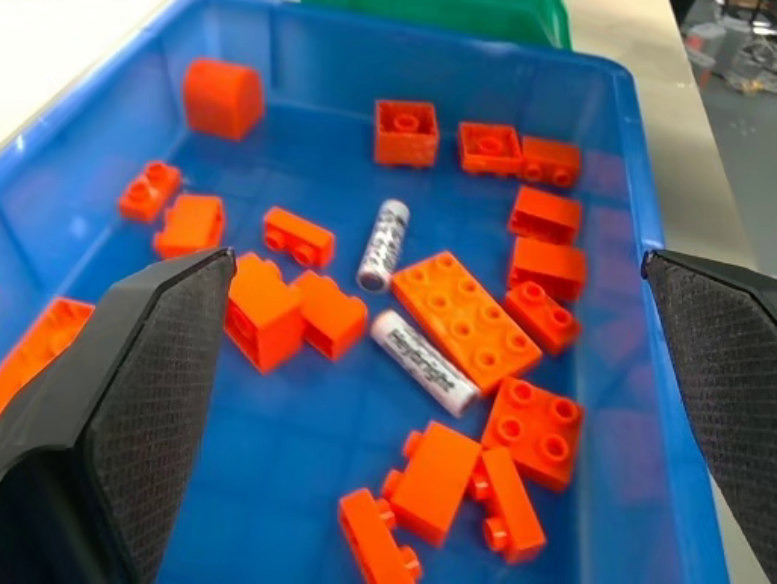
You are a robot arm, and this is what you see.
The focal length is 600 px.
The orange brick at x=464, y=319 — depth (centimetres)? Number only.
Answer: 22.8
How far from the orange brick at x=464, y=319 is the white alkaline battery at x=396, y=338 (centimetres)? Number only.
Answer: 2.7
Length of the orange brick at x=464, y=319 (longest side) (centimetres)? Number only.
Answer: 5.9
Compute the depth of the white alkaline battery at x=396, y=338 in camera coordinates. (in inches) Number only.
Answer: 8.7
